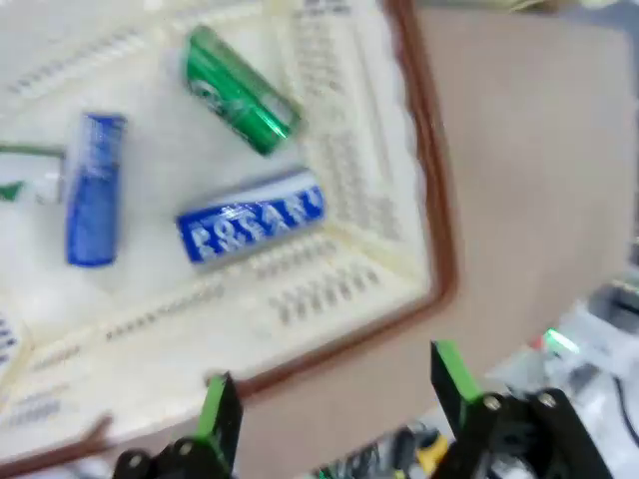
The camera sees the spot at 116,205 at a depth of 28.3 cm.
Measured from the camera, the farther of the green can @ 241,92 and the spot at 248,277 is the spot at 248,277.
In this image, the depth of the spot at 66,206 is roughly 28.2 cm.
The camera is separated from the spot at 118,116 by 27.8 cm.
